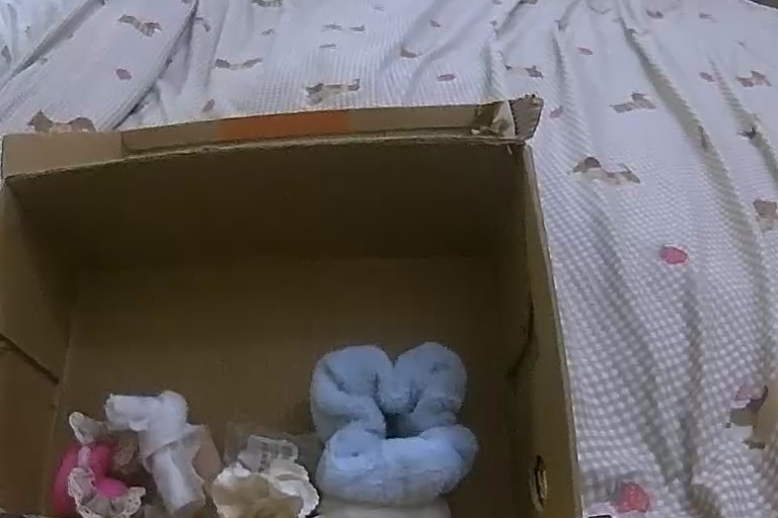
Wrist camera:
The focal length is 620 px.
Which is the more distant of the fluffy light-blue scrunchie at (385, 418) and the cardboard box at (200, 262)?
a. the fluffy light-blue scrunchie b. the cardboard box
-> b
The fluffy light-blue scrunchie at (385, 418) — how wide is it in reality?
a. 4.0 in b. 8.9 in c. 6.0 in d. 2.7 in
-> d
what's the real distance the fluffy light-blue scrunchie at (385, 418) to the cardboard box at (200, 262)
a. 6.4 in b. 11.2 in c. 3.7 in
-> a
